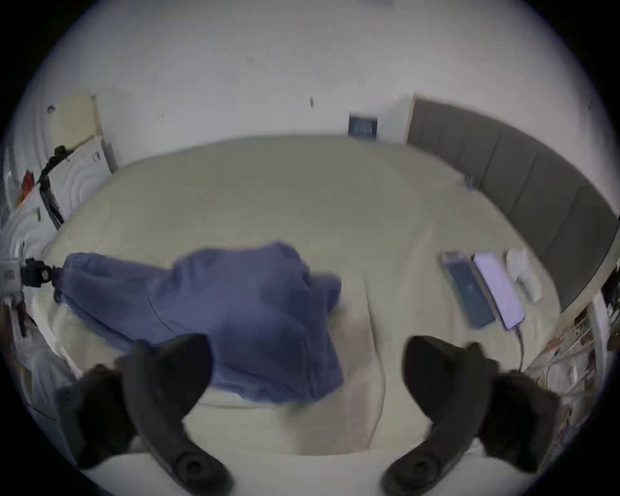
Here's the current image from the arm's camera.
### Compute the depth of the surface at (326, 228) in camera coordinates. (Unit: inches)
Approx. 11.7 in.

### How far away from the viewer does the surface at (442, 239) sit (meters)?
Approx. 0.294 m.

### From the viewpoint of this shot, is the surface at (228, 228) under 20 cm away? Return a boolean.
False

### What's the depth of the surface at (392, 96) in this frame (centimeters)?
Approx. 75.3 cm.

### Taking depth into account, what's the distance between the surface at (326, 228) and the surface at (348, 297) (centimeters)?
Approx. 12.4 cm.

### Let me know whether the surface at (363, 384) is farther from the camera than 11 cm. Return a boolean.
True

